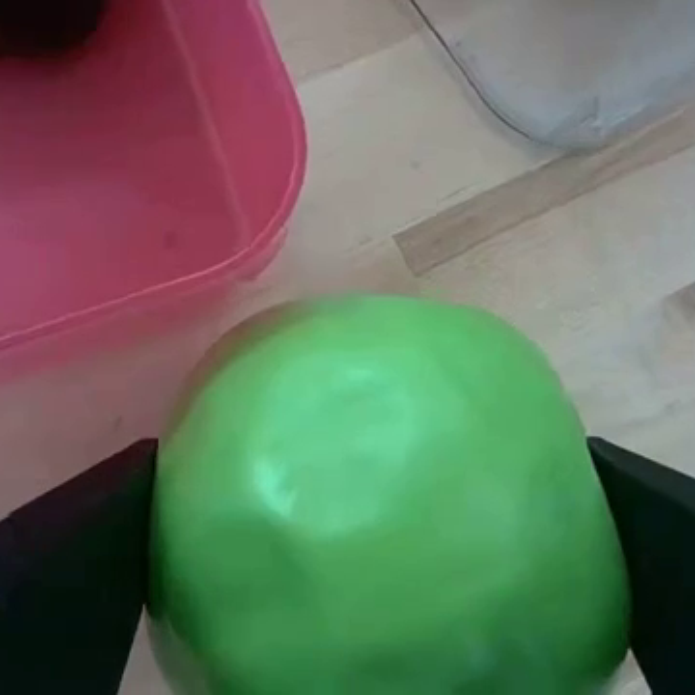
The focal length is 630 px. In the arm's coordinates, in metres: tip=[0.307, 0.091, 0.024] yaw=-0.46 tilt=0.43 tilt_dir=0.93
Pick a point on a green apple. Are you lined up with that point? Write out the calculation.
Green apple: at (387, 560)
Spot straight below the gripper: (376, 462)
Error right in the picture ≈ -0.005 m
Error up in the picture ≈ -0.008 m
Picture right, in the arm's axes = (cos(yaw), sin(yaw)) = (cos(-0.46), sin(-0.46)) = (0.896, -0.444)
Picture up, in the arm's axes = (-sin(yaw), cos(yaw)) = (0.444, 0.896)
Move = error right × picture right + error up × picture up = -0.005 × (0.896, -0.444) + (-0.008) × (0.444, 0.896) = (-0.008, -0.005) m
New position = tip + move = (0.307, 0.091) + (-0.008, -0.005) = (0.299, 0.086) m
Length of the move = √((-0.008)² + (-0.005)²) = 0.009 m
Lined up (within 0.02 m)? 0.009 < 0.02, so yes
